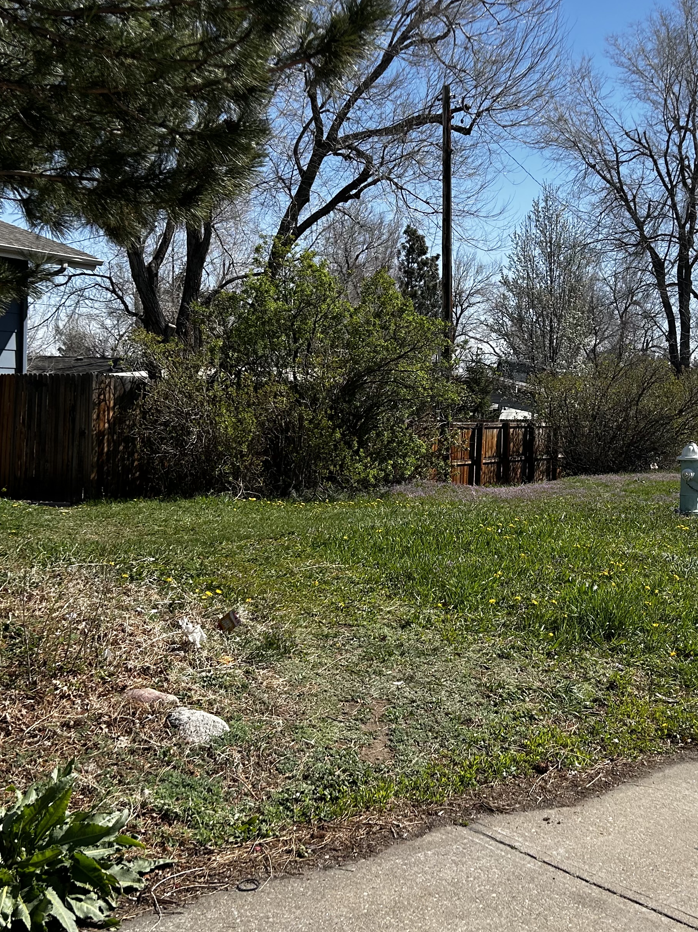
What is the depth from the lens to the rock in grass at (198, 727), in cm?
447.3
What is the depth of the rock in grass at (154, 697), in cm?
466.4
